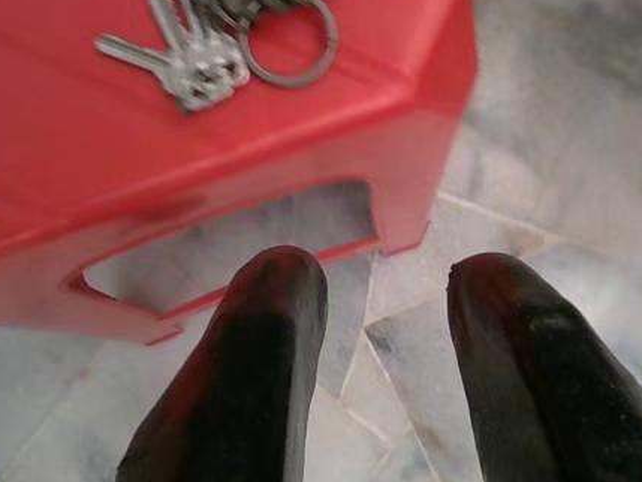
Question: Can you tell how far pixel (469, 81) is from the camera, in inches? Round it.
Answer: About 10 inches.

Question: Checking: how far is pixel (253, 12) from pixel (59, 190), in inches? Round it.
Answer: About 4 inches.

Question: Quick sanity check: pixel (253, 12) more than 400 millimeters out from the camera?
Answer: No.

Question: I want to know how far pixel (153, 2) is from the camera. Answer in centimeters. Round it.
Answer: About 22 centimeters.

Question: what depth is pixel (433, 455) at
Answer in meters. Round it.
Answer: About 0.65 meters.

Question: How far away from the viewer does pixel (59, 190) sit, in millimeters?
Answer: About 221 millimeters.

